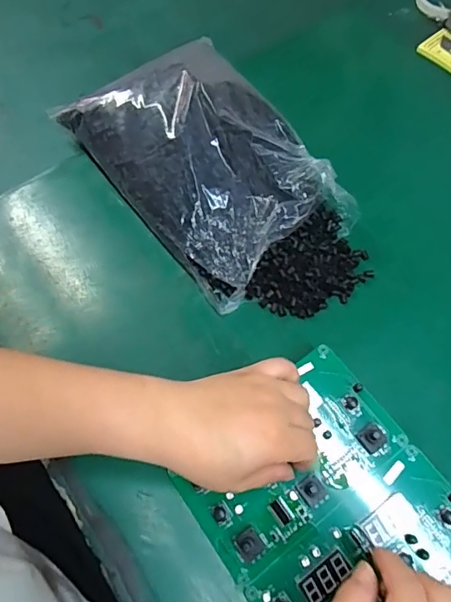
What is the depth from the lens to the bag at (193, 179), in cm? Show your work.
Edges: (141, 65), (344, 302)
True size across the view ≈ 31.6 cm
Size in pixels = √((344 - 141)² + (302 - 65)²) = 312 px
Focal length ≈ 480 px
Depth = focal length · true size / size in pixels = 480 · 31.6 / 312 = 48.6 cm
